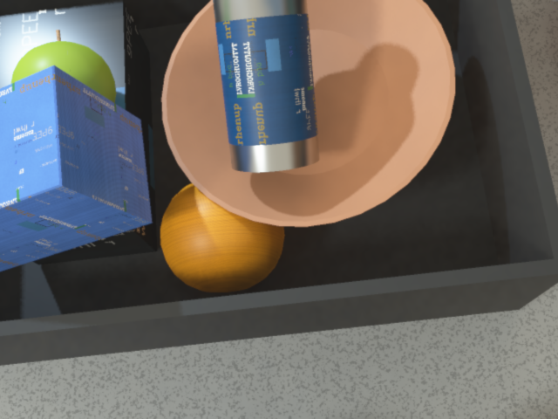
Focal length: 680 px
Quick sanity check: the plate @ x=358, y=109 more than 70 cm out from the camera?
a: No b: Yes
a
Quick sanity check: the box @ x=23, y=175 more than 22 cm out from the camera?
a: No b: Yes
b
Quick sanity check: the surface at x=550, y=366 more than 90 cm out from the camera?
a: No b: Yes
a
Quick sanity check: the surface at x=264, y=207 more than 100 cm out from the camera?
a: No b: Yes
a
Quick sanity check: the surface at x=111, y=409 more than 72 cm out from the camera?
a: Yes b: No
b
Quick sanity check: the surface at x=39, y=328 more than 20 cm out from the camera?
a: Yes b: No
a
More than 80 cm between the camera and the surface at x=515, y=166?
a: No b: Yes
a
